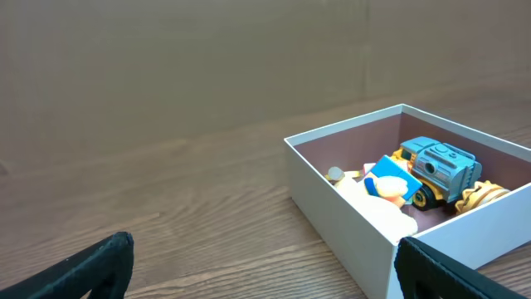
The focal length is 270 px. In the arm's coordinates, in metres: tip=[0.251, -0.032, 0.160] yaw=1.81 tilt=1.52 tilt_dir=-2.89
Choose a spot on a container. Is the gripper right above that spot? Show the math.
Container: at (333, 207)
Going straight down, the gripper lands: below the image
Error right in the image ~ 0.050 m
Error up in the image ~ 0.128 m
Image right, in the arm's axes = (cos(yaw), sin(yaw)) = (cos(1.81), sin(1.81)) = (-0.237, 0.972)
Image up, in the arm's axes = (-sin(yaw), cos(yaw)) = (-0.972, -0.237)
Move = error right * image right + error up * image up = 0.050 * (-0.237, 0.972) + 0.128 * (-0.972, -0.237) = (-0.136, 0.018) m
Goal = tip + move = (0.251, -0.032) + (-0.136, 0.018) = (0.115, -0.014) m
Length of the move = sqrt((-0.136)**2 + 0.018**2) = 0.137 m
Lined up (within 0.02 m)? 0.137 >= 0.02, so no
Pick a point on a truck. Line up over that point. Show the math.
Truck: at (439, 169)
Going straight down, the gripper lands: below the image
Error right in the image ~ 0.174 m
Error up in the image ~ 0.177 m
Image right, in the arm's axes = (cos(yaw), sin(yaw)) = (cos(1.81), sin(1.81)) = (-0.237, 0.972)
Image up, in the arm's axes = (-sin(yaw), cos(yaw)) = (-0.972, -0.237)
Move = error right * image right + error up * image up = 0.174 * (-0.237, 0.972) + 0.177 * (-0.972, -0.237) = (-0.213, 0.127) m
Goal = tip + move = (0.251, -0.032) + (-0.213, 0.127) = (0.038, 0.095) m
Length of the move = sqrt((-0.213)**2 + 0.127**2) = 0.248 m
Lined up before moving (within 0.02 m)? 0.248 >= 0.02, so no
